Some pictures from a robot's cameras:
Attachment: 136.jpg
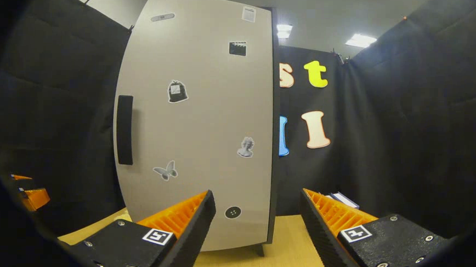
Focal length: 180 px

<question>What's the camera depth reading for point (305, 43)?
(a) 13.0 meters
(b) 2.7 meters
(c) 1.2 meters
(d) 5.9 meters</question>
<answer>b</answer>
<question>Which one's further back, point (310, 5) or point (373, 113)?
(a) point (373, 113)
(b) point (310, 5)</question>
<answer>b</answer>
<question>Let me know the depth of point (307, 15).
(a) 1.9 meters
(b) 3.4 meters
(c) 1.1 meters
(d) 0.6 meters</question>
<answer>a</answer>
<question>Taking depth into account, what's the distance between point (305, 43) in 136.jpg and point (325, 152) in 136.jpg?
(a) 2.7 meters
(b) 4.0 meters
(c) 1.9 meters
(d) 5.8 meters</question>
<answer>a</answer>
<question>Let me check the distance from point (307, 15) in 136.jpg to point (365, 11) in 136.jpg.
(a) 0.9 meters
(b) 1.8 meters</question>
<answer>a</answer>
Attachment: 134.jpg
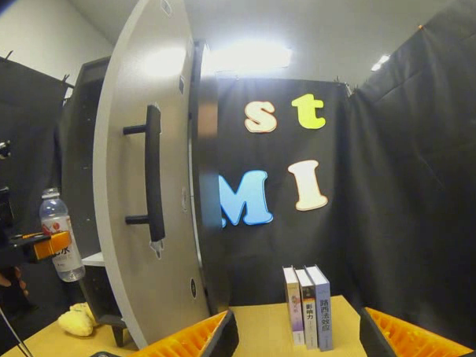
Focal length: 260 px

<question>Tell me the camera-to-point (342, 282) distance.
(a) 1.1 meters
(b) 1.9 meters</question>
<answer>a</answer>
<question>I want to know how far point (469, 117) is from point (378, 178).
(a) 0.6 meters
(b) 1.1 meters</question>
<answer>a</answer>
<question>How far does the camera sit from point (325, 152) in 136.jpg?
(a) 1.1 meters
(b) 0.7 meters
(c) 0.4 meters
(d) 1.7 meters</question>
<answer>a</answer>
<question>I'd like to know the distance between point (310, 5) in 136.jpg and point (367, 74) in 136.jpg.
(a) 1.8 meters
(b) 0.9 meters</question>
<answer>a</answer>
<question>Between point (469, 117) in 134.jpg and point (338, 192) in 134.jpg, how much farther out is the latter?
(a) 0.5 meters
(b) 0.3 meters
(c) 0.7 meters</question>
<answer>c</answer>
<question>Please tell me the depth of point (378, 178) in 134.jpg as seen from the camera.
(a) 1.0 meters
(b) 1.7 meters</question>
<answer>a</answer>
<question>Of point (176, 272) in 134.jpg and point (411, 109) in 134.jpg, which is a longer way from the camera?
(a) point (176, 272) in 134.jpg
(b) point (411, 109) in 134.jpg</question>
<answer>b</answer>
